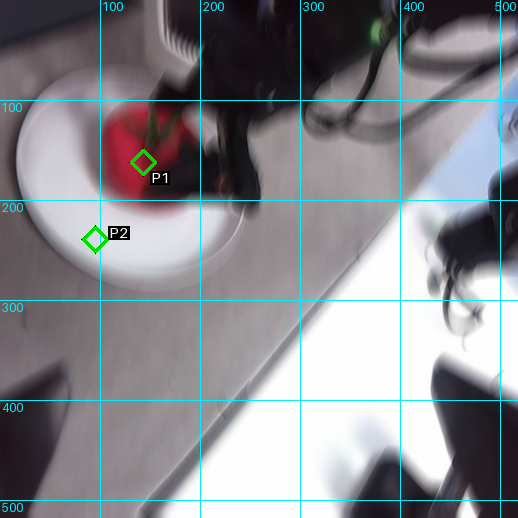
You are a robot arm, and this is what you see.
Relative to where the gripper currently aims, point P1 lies 83 millimetres left and 11 millimetres up.
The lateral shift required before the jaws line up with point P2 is 123 millimetres left.
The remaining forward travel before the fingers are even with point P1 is 262 millimetres.
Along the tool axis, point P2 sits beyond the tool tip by 257 millimetres.
